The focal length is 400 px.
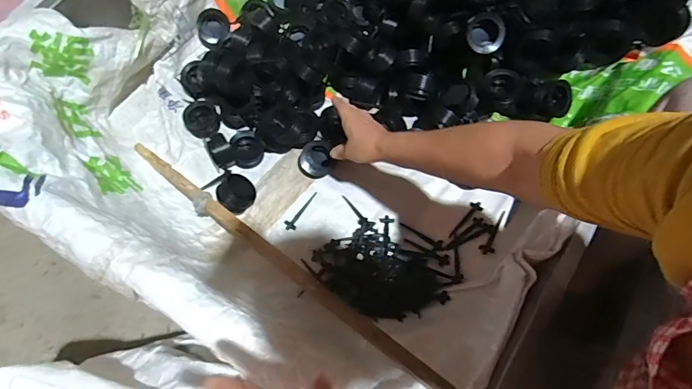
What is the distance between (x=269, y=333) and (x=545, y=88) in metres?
0.556

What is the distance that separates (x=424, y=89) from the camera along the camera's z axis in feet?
2.159

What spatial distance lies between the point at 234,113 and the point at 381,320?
0.407m

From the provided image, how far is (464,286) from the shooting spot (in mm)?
595

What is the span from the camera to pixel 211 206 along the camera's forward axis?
602 millimetres

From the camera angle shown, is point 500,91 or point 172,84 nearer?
point 500,91

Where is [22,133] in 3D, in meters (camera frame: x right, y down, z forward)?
(-0.429, -0.082, 0.535)

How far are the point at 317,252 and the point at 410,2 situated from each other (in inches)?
17.15

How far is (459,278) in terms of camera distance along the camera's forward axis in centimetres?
60.3

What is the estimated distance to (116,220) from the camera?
0.520m

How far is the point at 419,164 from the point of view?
0.498 m

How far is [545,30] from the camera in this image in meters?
0.604

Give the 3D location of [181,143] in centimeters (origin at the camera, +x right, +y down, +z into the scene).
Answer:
(-28.8, -9.0, 70.7)

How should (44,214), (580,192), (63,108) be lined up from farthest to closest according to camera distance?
(63,108), (44,214), (580,192)

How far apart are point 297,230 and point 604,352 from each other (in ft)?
1.791

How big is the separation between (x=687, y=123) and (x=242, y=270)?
52.1 centimetres

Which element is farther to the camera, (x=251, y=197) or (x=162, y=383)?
(x=251, y=197)

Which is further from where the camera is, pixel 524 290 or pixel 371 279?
pixel 371 279

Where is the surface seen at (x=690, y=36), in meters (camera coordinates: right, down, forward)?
(0.517, -0.237, 0.604)

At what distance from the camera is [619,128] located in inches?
11.77

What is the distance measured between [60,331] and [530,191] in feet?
2.475

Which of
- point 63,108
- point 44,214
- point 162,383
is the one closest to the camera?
point 162,383

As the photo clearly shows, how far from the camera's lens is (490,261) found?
0.604 meters
